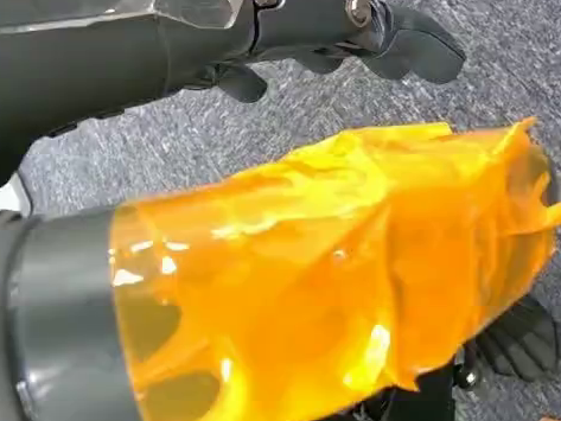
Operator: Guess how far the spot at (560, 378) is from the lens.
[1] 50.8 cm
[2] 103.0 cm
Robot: [1]
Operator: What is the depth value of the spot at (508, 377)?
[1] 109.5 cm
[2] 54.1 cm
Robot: [2]
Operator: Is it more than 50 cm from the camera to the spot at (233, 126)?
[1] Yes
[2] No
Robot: [1]
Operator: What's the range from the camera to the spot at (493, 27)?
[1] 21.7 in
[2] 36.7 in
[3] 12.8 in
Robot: [1]
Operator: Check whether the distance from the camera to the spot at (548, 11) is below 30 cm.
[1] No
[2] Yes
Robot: [1]
